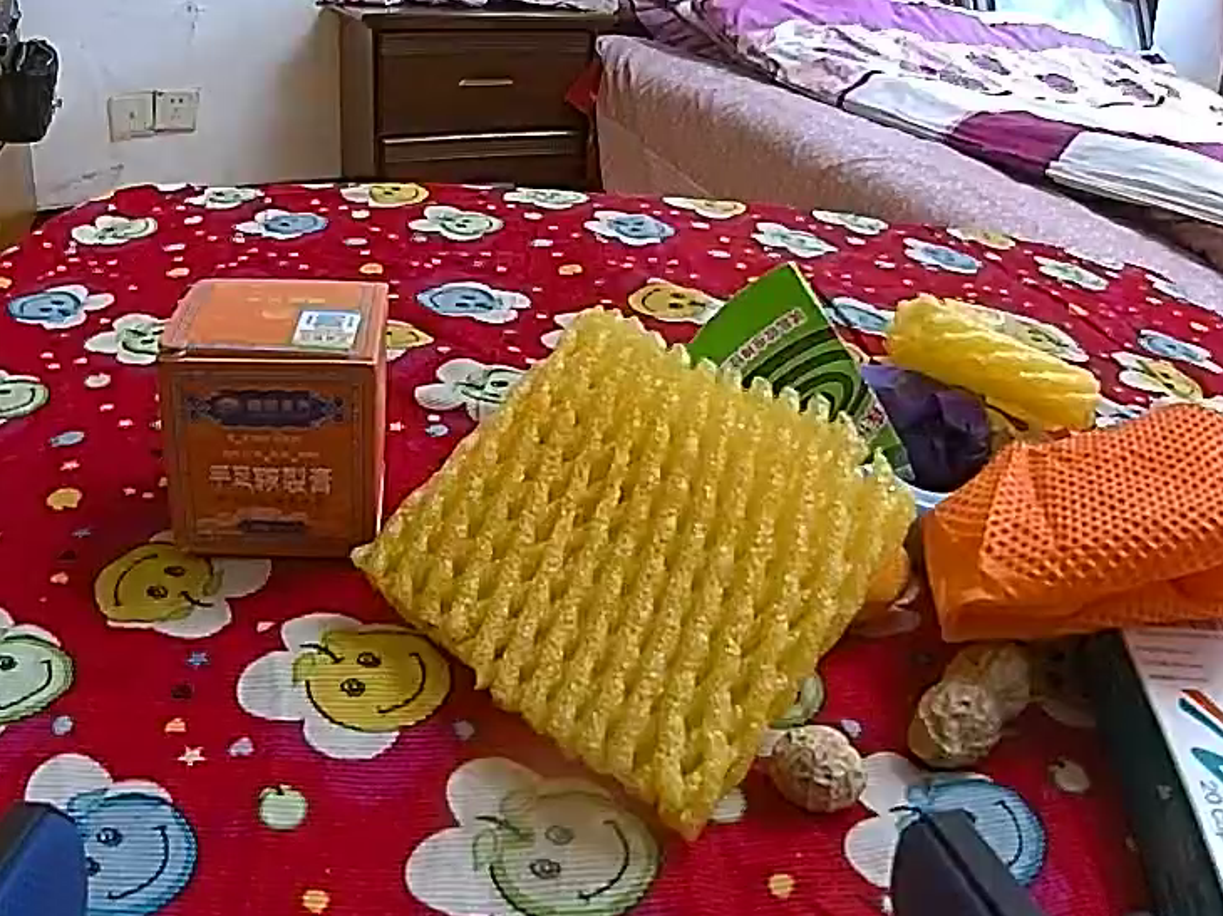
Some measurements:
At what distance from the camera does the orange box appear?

19.3 centimetres from the camera.

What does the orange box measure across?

I'd put it at 4.5 centimetres.

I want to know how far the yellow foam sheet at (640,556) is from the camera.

Close to 17.9 centimetres.

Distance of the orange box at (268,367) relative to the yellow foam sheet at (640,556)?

About 7.9 centimetres.

